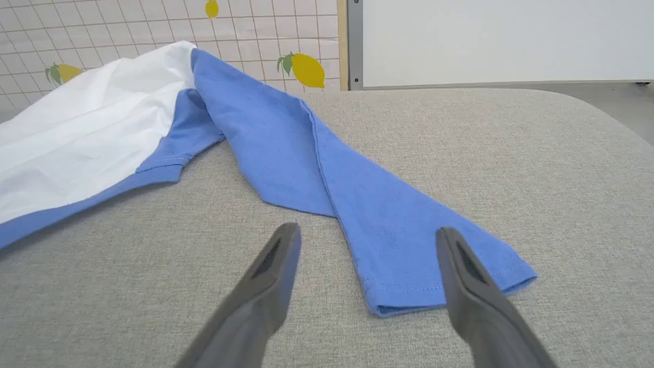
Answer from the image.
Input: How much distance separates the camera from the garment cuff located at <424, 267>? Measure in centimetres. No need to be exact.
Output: It's roughly 19 centimetres from the lens.
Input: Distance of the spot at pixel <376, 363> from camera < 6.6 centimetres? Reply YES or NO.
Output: NO.
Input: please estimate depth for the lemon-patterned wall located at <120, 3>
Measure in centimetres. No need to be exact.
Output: The camera is 82 centimetres from the lemon-patterned wall located at <120, 3>.
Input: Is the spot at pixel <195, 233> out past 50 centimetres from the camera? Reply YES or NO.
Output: NO.
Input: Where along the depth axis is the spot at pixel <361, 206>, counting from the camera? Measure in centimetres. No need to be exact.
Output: It's 23 centimetres away.
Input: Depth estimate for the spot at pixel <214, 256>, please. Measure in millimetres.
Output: 217 millimetres from the camera.
